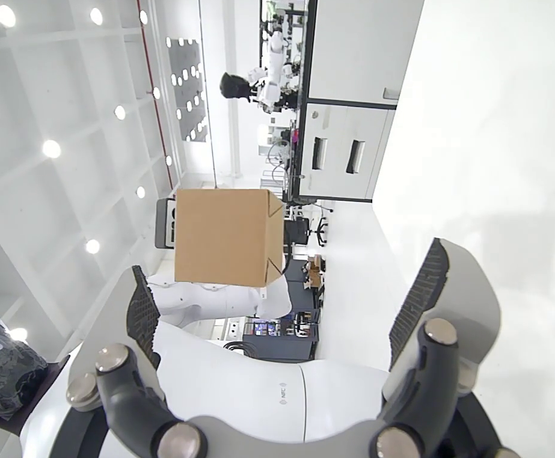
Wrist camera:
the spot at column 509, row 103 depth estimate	336 millimeters.
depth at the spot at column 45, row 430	381 millimeters.
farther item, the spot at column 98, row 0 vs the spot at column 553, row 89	The spot at column 98, row 0.
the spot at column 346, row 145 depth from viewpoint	1026 millimeters.
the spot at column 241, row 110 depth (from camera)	6369 millimeters.
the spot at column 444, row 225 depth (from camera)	458 millimeters.
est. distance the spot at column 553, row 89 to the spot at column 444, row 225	231 millimeters.
